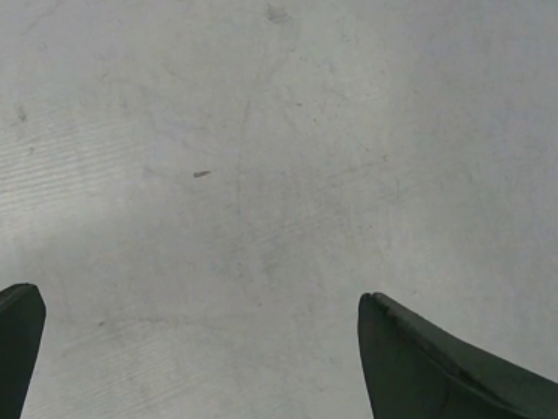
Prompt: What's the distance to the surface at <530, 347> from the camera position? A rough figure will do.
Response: Its depth is about 0.52m.

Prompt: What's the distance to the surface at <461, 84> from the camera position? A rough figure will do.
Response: Its depth is about 0.50m.

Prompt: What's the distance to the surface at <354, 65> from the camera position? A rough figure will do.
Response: Its depth is about 0.46m.

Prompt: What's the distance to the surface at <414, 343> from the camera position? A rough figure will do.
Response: Its depth is about 0.11m.

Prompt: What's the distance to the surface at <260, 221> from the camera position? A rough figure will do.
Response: Its depth is about 0.43m.

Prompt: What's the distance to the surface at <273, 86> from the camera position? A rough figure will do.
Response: Its depth is about 0.43m.

